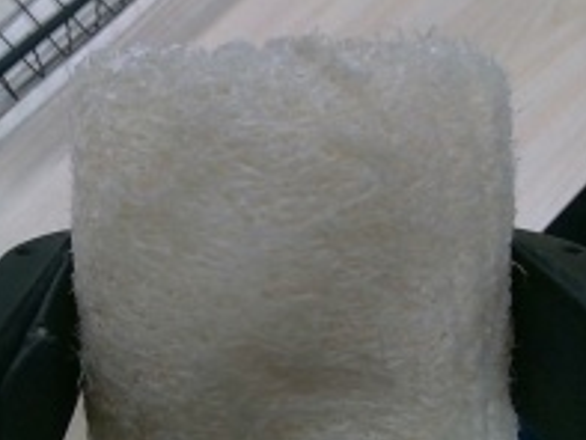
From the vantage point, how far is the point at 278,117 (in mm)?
73

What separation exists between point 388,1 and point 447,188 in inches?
9.38

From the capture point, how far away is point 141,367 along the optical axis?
0.255ft

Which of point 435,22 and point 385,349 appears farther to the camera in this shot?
point 435,22

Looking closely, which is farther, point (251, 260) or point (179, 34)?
point (179, 34)

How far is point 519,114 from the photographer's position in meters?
0.322

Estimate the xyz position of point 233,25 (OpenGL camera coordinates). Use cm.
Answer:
(-2.6, 8.3, -27.4)

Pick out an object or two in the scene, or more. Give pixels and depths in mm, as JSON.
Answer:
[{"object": "sponge", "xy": [293, 307], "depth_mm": 76}]

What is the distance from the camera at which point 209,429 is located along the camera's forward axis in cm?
7.7

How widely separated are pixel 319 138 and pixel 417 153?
12 millimetres

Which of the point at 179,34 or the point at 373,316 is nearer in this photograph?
the point at 373,316

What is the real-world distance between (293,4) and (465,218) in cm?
22.3

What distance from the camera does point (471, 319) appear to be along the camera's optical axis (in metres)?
0.083

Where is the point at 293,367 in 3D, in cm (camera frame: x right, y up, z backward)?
(0.0, -1.7, -7.6)

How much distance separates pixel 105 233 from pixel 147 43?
0.666ft

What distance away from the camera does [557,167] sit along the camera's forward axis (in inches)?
13.03

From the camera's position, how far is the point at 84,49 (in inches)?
10.02

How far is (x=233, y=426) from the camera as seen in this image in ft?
0.252
